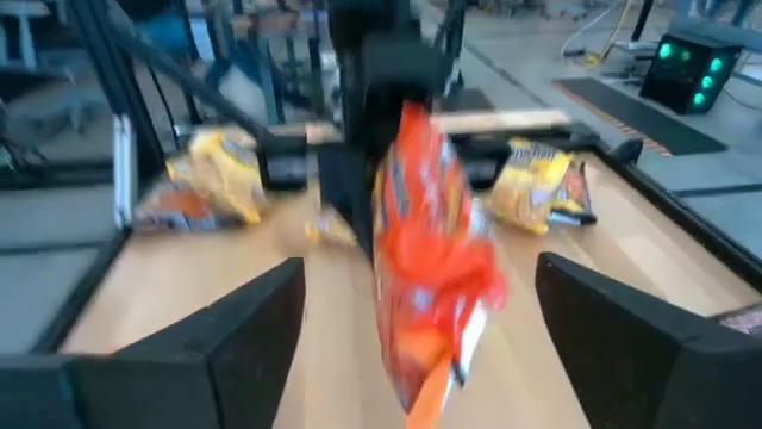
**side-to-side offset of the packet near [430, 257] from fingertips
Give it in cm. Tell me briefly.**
That's 0.6 cm to the right.

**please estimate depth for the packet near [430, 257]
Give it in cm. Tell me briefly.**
Roughly 13.8 cm.

